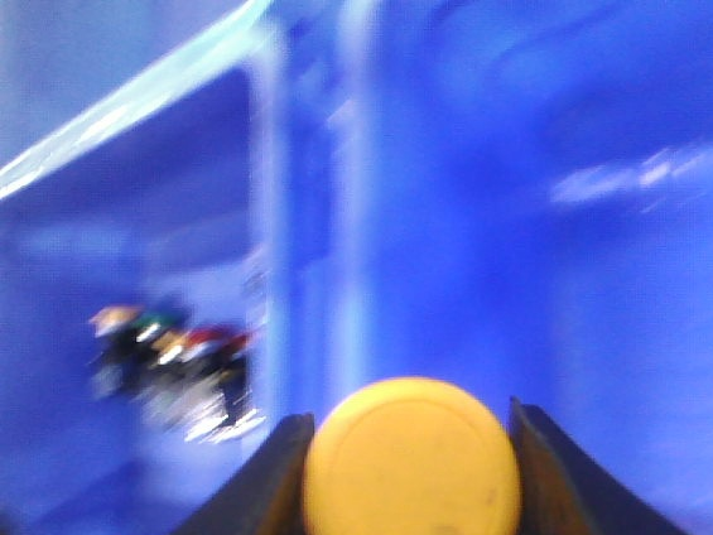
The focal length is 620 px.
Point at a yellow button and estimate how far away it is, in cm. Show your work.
Position in the image: (413, 497)
Opposite edges: (303, 491), (519, 491)
Size in the image = 519 - 303 = 216 px
Actual size ≈ 3.5 cm
Depth = focal length · actual size / size in the image = 620 · 3.5 / 216 = 10.0 cm
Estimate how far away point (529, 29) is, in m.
0.273
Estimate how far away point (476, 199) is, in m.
0.304
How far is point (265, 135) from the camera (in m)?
0.283
